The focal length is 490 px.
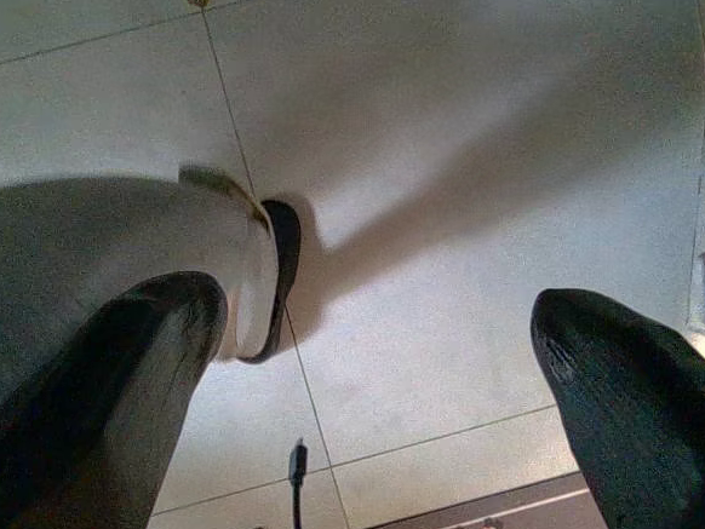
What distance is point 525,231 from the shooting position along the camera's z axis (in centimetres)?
61.3

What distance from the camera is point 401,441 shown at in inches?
26.13

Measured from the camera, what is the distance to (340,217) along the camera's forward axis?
0.59 metres

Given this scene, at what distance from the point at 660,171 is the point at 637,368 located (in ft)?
2.14

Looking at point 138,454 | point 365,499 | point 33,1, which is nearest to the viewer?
point 138,454

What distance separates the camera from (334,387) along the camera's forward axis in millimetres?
639

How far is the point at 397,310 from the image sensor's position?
62.3 cm

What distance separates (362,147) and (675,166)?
39.0 cm

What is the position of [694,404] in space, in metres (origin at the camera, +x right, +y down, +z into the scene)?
(0.043, 0.018, 0.063)

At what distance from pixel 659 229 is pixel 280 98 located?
0.50 metres

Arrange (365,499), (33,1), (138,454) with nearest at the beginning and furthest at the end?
1. (138,454)
2. (33,1)
3. (365,499)

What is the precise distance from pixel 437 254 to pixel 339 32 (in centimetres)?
28.4

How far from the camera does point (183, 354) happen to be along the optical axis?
8.4 cm

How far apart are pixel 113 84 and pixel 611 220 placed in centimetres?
61.6

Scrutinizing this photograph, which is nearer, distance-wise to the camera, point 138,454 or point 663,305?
point 138,454

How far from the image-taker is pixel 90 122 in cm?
54.8

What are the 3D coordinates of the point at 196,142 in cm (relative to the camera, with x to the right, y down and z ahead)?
(-17.9, -14.1, 55.9)

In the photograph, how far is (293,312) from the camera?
0.61 metres

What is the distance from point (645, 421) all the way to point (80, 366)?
0.08 meters

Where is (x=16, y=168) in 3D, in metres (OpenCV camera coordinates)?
(-0.384, -0.109, 0.549)

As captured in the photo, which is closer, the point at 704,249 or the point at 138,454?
the point at 138,454

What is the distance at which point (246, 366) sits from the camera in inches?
24.50
